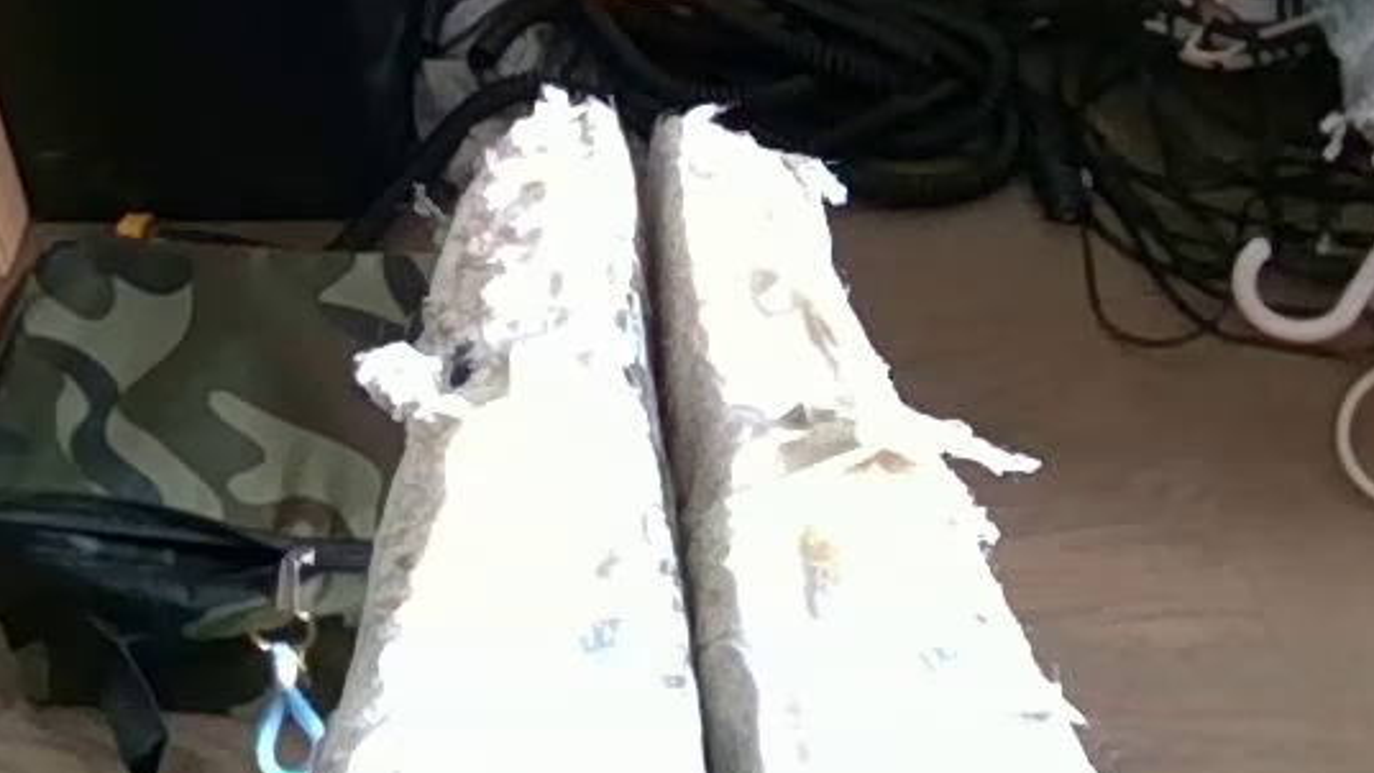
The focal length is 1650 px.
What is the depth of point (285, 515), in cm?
77.7
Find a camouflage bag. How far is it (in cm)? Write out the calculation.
Position in the image: (172, 446)
Endpoints: (155, 694), (190, 245)
Size in the image = sqrt((190 - 155)**2 + (694 - 245)**2) = 450 px
True size ~ 23.5 cm
Distance = focal length * true size / size in the image = 1650 * 23.5 / 450 = 86.2 cm
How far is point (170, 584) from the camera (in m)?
0.78
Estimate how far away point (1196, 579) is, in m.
0.90
